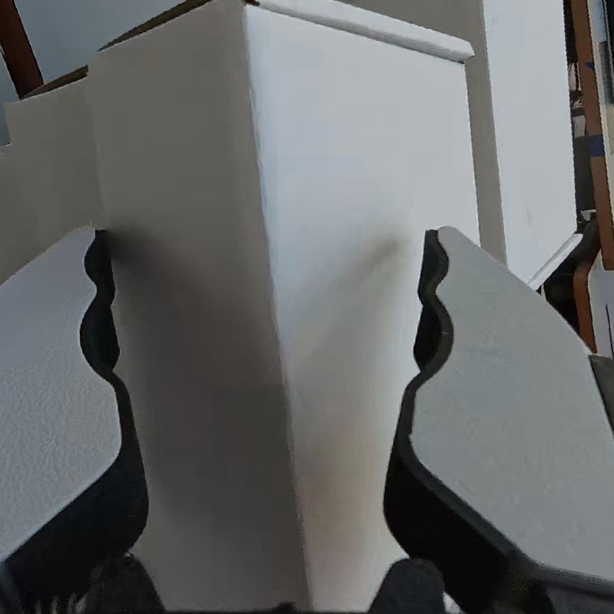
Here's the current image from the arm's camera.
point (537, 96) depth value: 24.2 cm
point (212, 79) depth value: 10.5 cm
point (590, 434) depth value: 8.0 cm
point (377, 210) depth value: 13.4 cm
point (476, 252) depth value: 11.5 cm
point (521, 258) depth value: 23.8 cm
